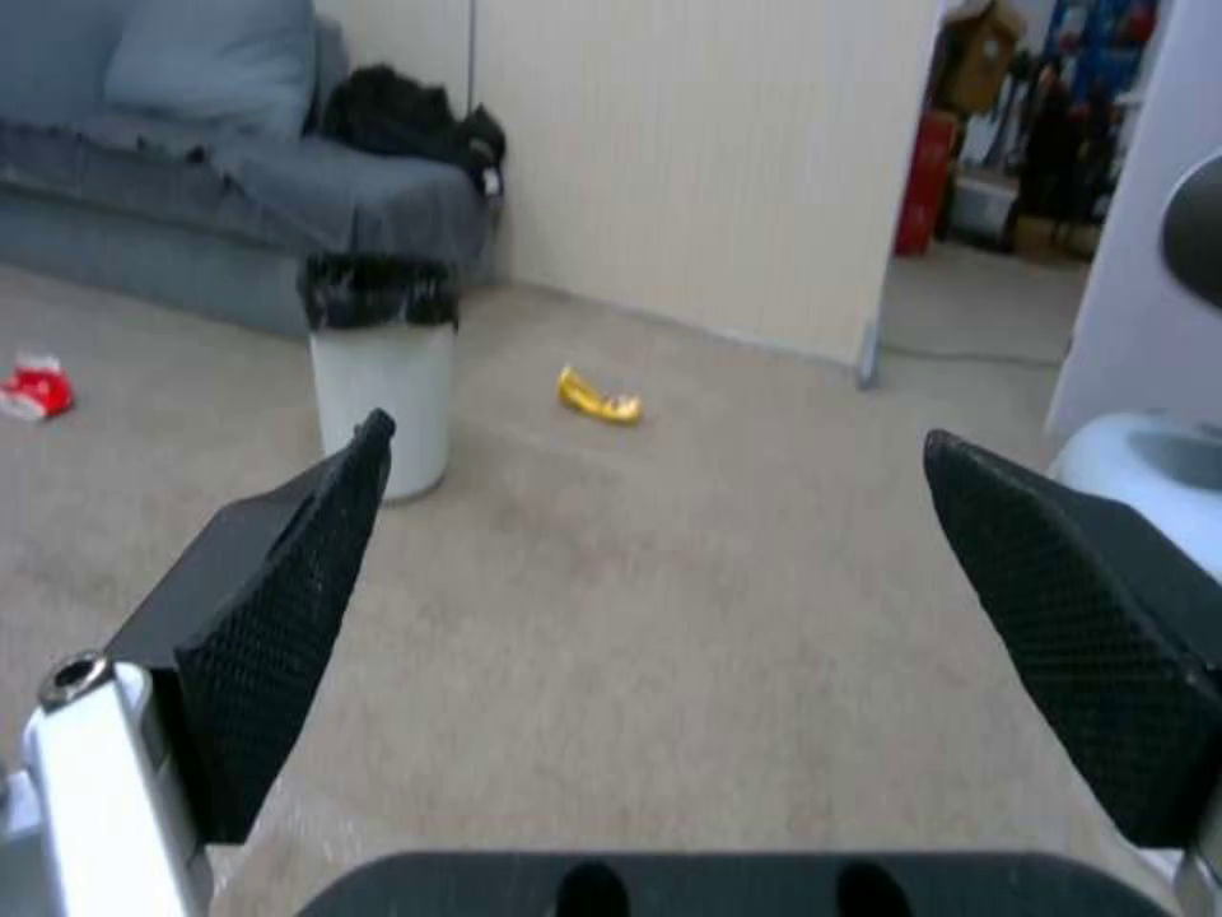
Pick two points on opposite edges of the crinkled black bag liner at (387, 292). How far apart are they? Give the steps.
True size ~ 21.9 cm
Opposite edges: (301, 292), (457, 292)
Size in pixels = 457 - 301 = 156 px
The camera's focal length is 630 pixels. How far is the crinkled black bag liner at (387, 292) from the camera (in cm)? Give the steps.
Depth = focal length * true size / size in pixels = 630 * 21.9 / 156 = 88.4 cm
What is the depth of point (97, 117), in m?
1.632
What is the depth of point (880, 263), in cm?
174.0
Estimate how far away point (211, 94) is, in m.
1.770
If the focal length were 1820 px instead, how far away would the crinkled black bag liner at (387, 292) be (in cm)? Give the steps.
Depth = focal length * true size / size in pixels = 1820 * 21.9 / 156 = 255.5 cm
